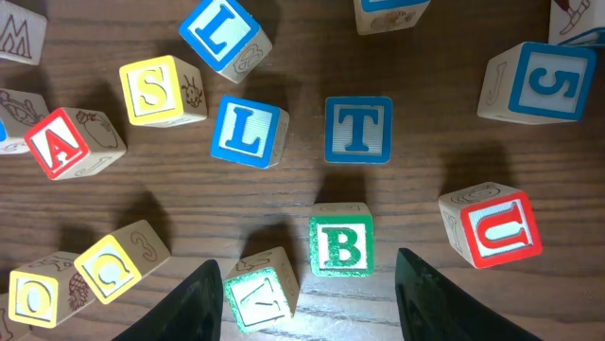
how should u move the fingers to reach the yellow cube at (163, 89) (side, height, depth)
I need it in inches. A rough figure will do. 3 inches left; 2 inches up; 3 inches forward
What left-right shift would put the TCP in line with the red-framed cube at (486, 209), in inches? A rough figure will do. 3 inches right
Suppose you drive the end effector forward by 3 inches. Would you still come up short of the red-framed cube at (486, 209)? nope
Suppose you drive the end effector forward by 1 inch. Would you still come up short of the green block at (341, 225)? yep
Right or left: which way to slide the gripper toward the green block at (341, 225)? right
